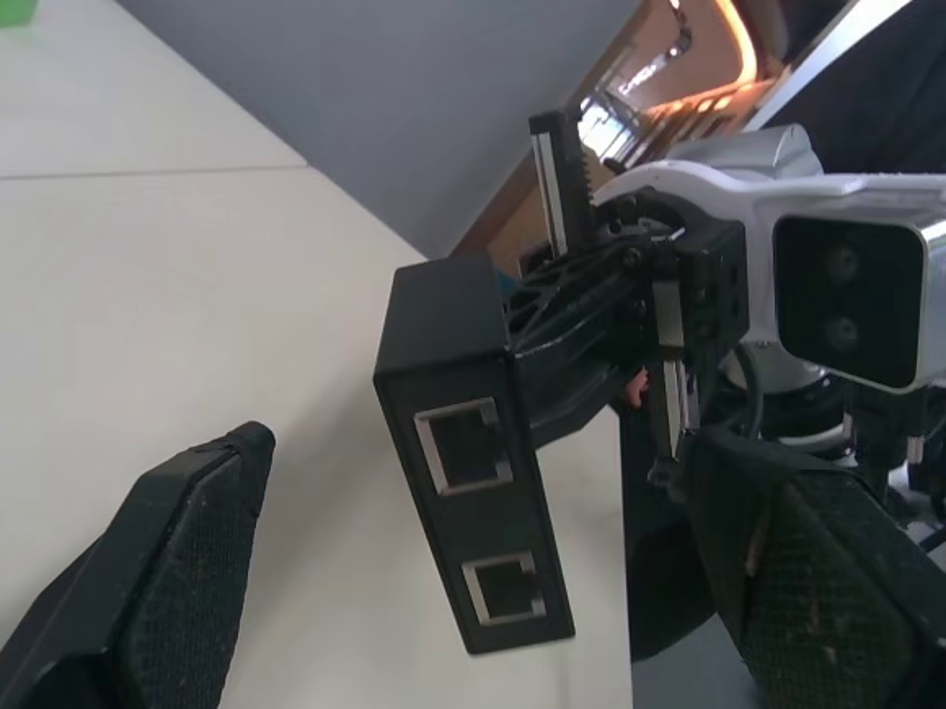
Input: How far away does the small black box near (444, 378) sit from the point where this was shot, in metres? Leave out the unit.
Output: 0.097
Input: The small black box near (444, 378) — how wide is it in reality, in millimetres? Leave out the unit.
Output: 20
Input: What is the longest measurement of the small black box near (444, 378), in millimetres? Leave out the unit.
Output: 75
